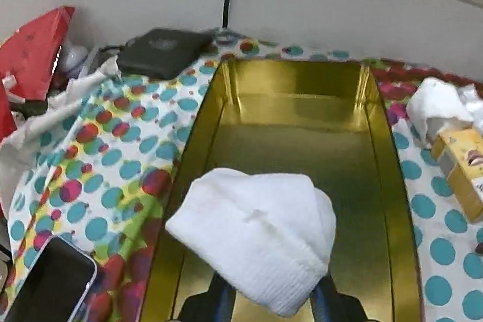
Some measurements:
What's the camera's distance to the white cloth near x=264, y=231?
Options: 0.222 m | 0.146 m | 0.096 m | 0.063 m
Answer: 0.096 m
The orange carton near x=479, y=182 — depth?
Options: 0.222 m | 0.103 m | 0.151 m | 0.326 m
Answer: 0.222 m
Find the true width of the white cloth near x=264, y=231.
Options: 0.027 m | 0.057 m | 0.013 m | 0.119 m
Answer: 0.057 m
